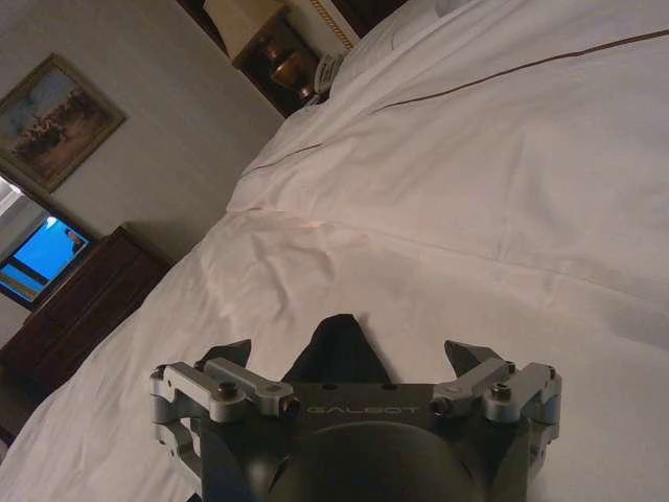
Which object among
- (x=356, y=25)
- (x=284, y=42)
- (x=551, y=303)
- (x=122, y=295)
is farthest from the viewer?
(x=122, y=295)

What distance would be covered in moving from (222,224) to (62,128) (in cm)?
242.3

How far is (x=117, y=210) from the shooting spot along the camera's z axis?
3.188 m

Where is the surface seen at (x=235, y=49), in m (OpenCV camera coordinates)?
(-0.500, -1.091, 2.164)

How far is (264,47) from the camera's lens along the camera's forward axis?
2.272 m

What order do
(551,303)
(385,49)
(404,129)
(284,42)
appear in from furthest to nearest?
(284,42), (385,49), (404,129), (551,303)

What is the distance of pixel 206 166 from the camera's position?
3.406 meters

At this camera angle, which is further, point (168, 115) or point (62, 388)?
point (168, 115)

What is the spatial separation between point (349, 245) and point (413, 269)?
18.9 cm

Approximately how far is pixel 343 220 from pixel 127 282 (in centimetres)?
270.4

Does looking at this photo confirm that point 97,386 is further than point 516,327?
Yes

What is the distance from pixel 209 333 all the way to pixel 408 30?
40.49 inches

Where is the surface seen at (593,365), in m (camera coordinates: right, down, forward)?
(0.153, 0.065, 0.236)

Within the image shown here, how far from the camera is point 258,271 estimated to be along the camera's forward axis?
0.759 m

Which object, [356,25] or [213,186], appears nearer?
[356,25]

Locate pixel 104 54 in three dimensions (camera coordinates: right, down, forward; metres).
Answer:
(-1.684, -1.490, 3.023)

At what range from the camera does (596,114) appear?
0.906 feet

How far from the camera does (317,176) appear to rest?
2.242 feet

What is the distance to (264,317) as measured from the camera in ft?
2.032

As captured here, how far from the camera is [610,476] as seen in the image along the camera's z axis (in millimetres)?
201

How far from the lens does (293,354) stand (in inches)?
18.92

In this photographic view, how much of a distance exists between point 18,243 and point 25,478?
2582 mm

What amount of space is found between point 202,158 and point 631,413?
3509 mm
